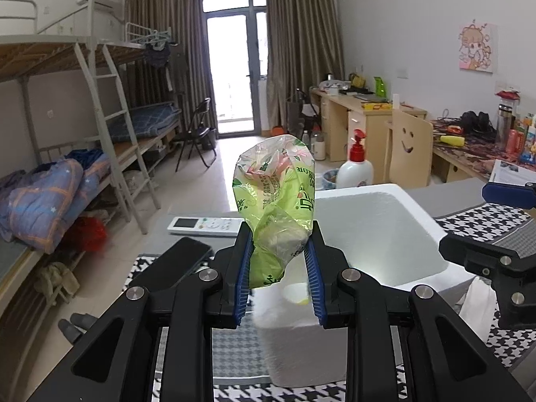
Check whether the width of the green-yellow bag is under 20mm.
Answer:
No.
Distance of the green-yellow bag from the lens? (Unit: millimeters) A rough figure will do. Reply in plain English.
Answer:
I'd estimate 125mm.
